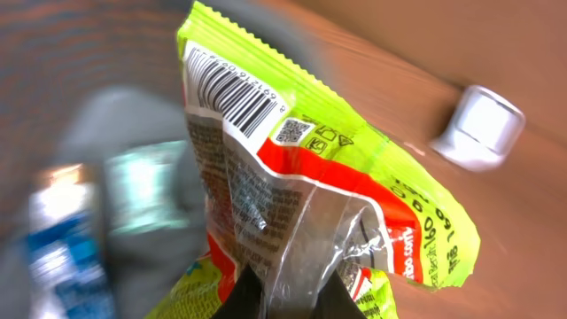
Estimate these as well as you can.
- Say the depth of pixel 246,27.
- 515 mm
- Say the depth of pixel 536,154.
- 643 mm
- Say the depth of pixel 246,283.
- 69 mm
